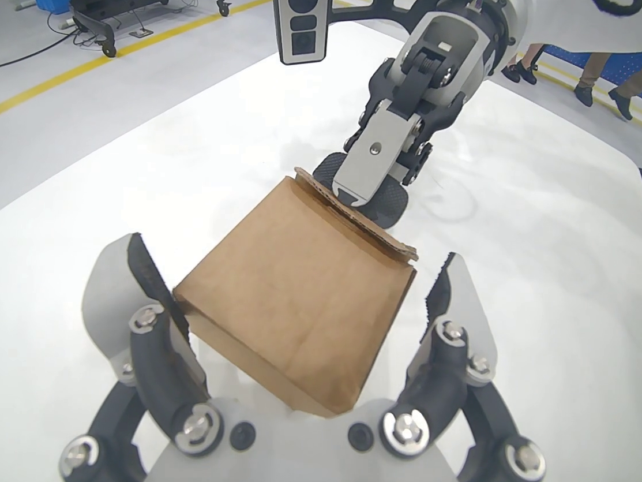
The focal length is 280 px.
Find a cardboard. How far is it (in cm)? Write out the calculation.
Position in the image: (300, 295)
Edge pixels: (228, 234), (379, 348)
Size in pixels = √((379 - 228)² + (348 - 234)²) = 189 px
Physical size ≈ 8.2 cm
Depth = focal length × physical size / size in pixels = 280 × 8.2 / 189 = 12.1 cm
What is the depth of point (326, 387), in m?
0.100
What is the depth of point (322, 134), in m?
0.318
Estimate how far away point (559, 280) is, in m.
0.254
